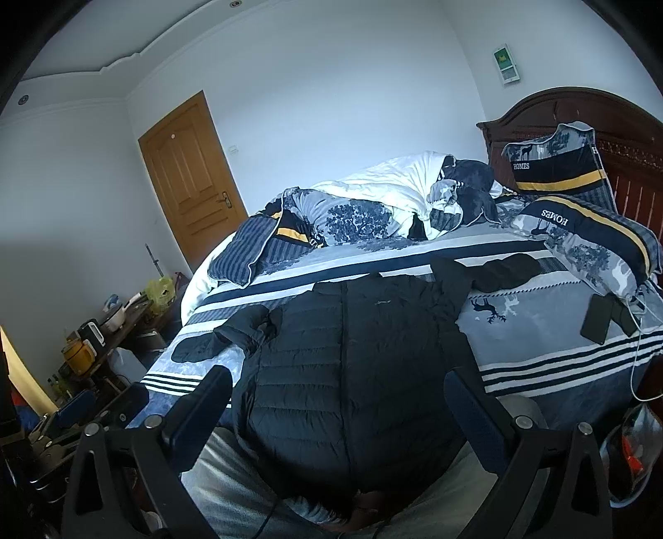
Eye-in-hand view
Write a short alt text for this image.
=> Dark puffer jacket spread on a striped bed in front of two gripper jaws.
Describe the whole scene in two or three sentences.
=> A dark quilted jacket lies spread out at the near edge of a bed with blue, gray and white striped bedding, between two dark gripper jaws. Rumpled covers and patterned pillows are on the bed, which has a dark carved wooden headboard. Behind it are plain white walls and a brown wooden door, with a cluttered surface on the left.
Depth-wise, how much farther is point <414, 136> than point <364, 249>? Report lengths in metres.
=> The additional distance from the camera to point <414, 136>, beyond point <364, 249>, is 0.72 meters.
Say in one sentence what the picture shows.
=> The picture shows a bedroom seen from a gripper-mounted camera, with a dark puffer jacket laid out on an unmade bed.
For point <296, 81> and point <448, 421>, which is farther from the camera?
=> Between point <296, 81> and point <448, 421>, the one lying at greater depth is point <296, 81>.
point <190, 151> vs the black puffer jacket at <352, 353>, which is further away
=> Looking at point <190, 151> and the black puffer jacket at <352, 353>, the one further back is point <190, 151>.
